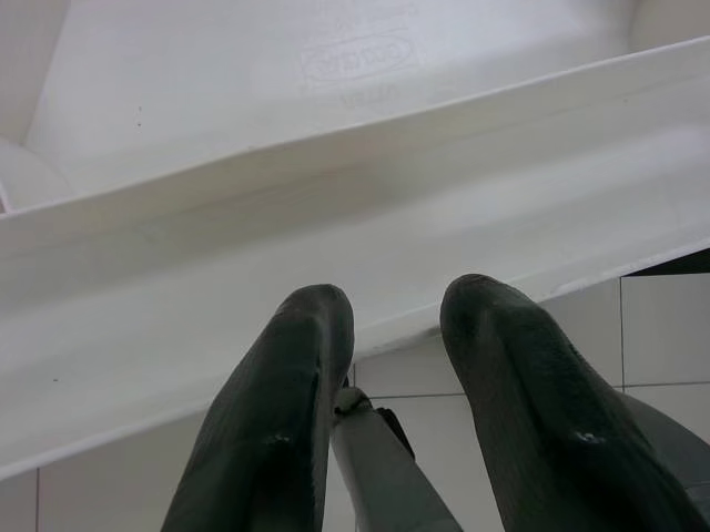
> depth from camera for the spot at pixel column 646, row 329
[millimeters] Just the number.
882
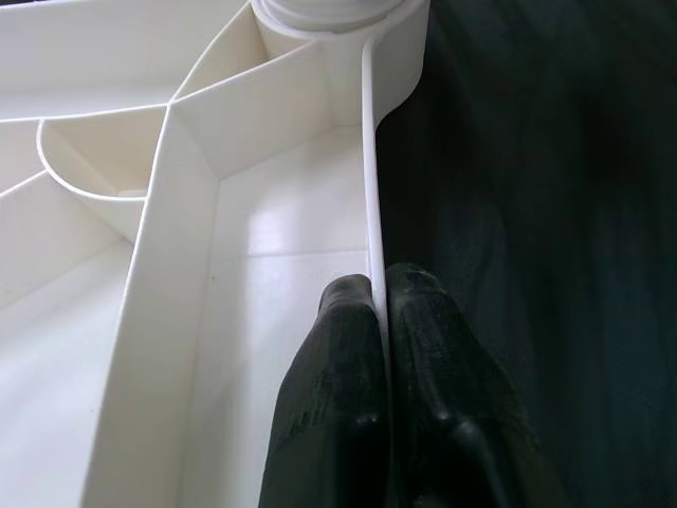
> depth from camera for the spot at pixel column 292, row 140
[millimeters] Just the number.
177
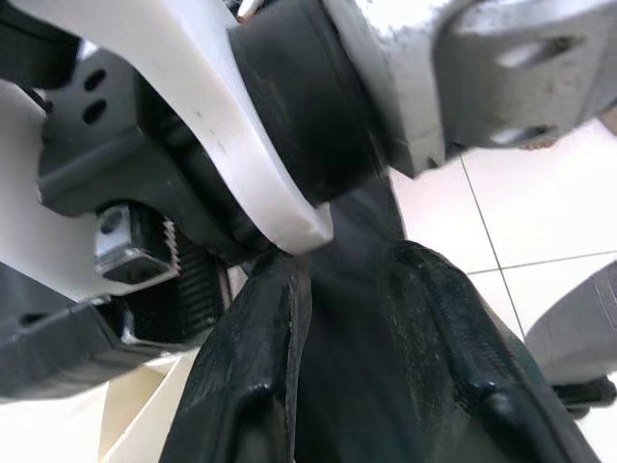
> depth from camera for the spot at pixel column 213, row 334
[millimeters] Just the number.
69
